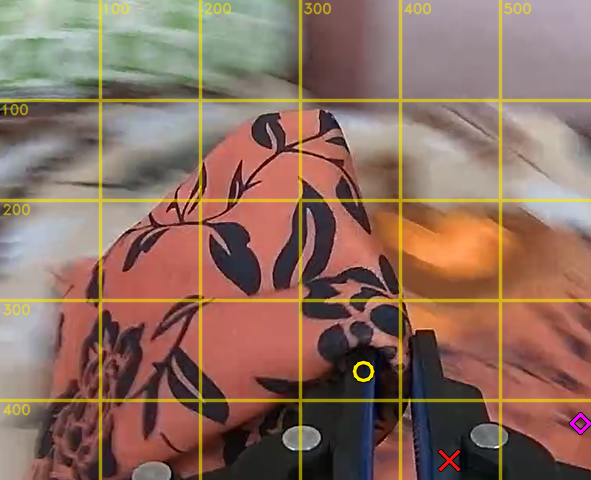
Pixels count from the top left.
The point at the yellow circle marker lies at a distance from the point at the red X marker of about 2.8 cm.
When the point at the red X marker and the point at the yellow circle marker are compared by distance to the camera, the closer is the point at the red X marker.
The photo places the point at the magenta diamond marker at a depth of 23.1 cm.
